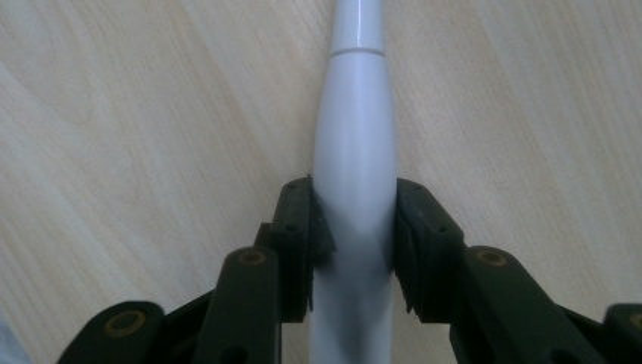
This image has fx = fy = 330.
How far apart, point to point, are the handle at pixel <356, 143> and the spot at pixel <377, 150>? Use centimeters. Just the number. 0.6
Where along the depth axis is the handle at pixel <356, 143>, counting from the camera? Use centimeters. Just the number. 8.2
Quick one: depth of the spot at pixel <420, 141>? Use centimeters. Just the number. 11.2
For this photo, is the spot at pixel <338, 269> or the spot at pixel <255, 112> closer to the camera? spot at pixel <338, 269>
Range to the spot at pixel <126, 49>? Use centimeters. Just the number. 10.9
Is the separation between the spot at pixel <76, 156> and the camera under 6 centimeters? no
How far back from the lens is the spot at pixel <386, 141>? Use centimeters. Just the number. 8.4
